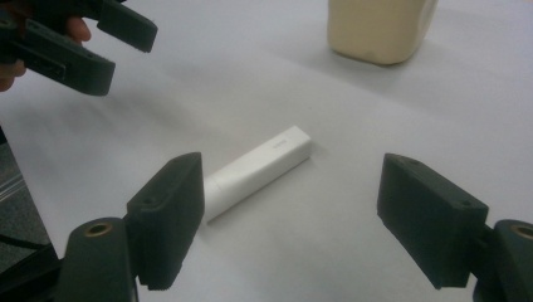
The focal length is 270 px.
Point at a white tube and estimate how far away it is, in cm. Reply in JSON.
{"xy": [230, 185], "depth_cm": 16.7}
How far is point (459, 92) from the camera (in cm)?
22.9
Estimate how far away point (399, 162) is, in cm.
8.7
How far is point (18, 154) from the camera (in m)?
0.24
